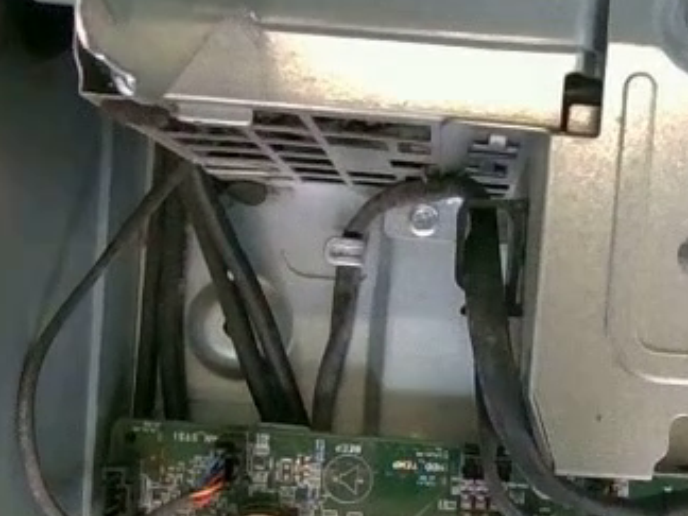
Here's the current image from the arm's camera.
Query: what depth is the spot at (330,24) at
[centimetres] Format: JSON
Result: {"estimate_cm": 13.3}
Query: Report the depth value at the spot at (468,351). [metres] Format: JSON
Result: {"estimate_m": 0.222}
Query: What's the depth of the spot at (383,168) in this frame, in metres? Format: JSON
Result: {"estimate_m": 0.186}
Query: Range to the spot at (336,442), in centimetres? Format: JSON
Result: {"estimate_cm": 21.1}
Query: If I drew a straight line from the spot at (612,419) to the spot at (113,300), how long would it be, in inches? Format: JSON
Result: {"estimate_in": 5.4}
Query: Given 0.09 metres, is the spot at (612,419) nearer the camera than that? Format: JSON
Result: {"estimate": false}
